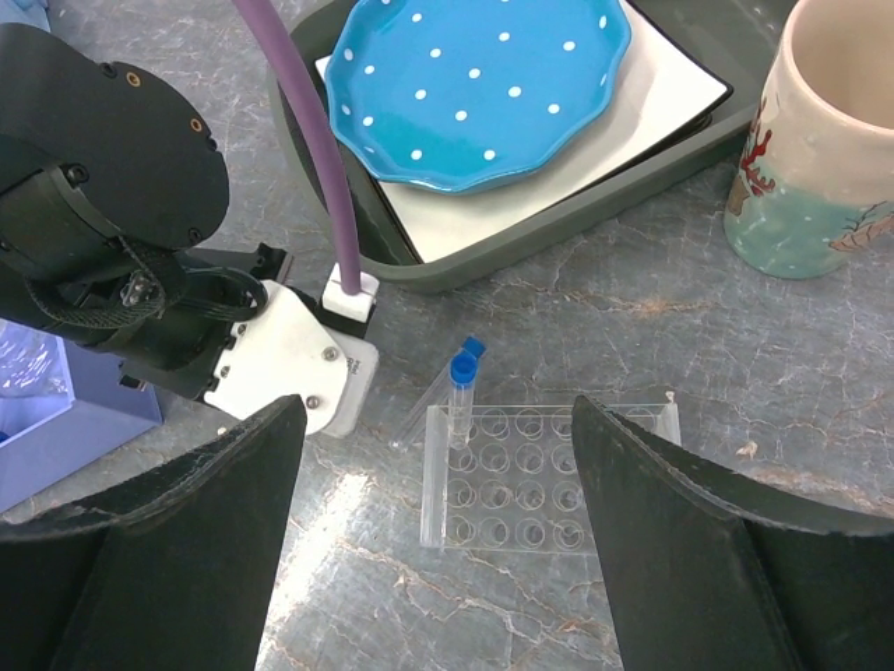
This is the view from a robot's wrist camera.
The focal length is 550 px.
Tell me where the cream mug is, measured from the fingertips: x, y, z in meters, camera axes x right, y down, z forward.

(0.168, -0.084, 0.094)

